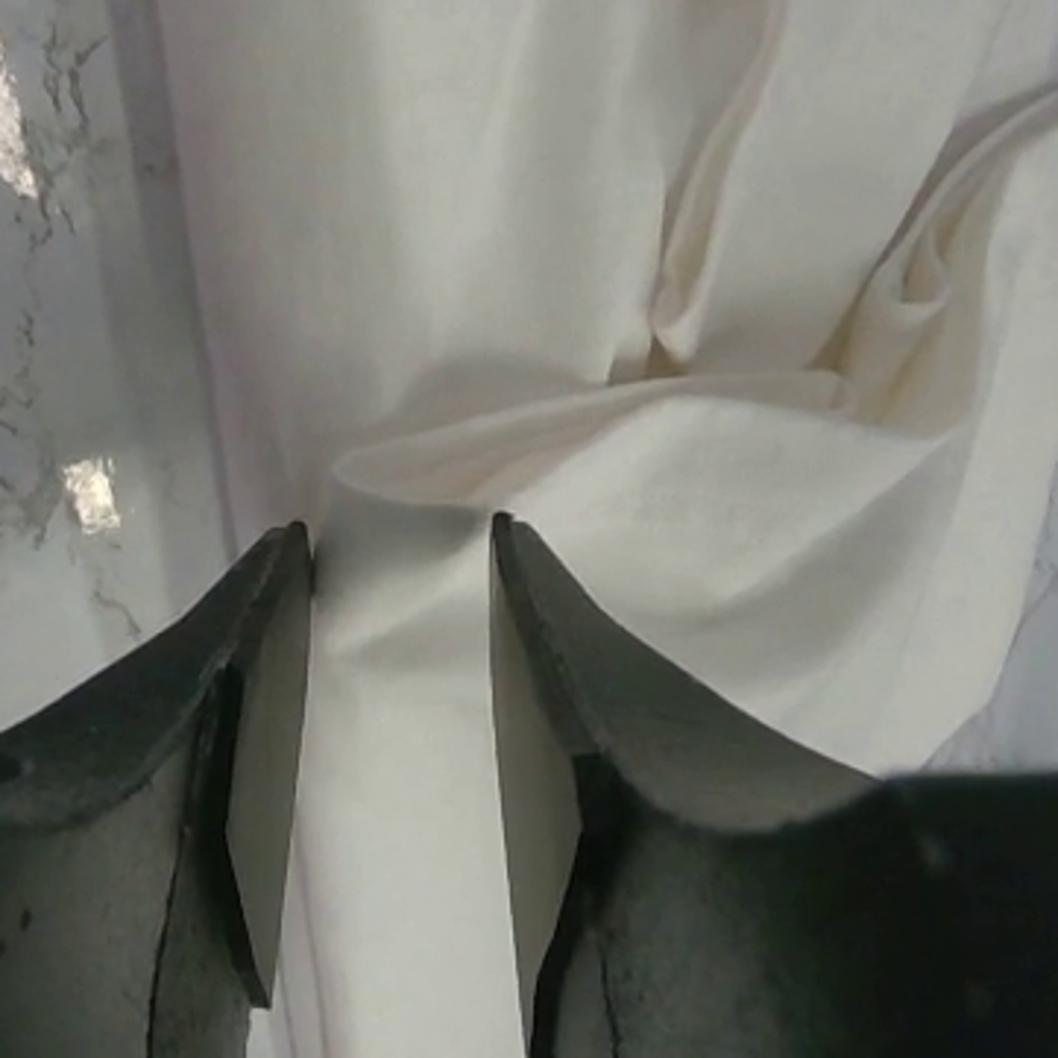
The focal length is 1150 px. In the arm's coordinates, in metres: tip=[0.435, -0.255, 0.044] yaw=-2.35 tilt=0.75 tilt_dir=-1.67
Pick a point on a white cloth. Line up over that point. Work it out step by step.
White cloth: pixel (581, 16)
Spot straight below the gripper: (339, 507)
Error right in the image ≈ 0.047 m
Error up in the image ≈ 0.061 m
Image right, in the arm's axes = (cos(yaw), sin(yaw)) = (cos(-2.35), sin(-2.35)) = (-0.703, -0.711)
Image up, in the arm's axes = (-sin(yaw), cos(yaw)) = (0.711, -0.703)
Move = error right * image right + error up * image up = 0.047 * (-0.703, -0.711) + 0.061 * (0.711, -0.703) = (0.010, -0.076) m
New position = tip + move = (0.435, -0.255) + (0.010, -0.076) = (0.445, -0.331) m
Length of the move = sqrt(0.010^2 + (-0.076)^2) = 0.077 m
Lined up already (within 0.02 m)? 0.077 >= 0.02, so no
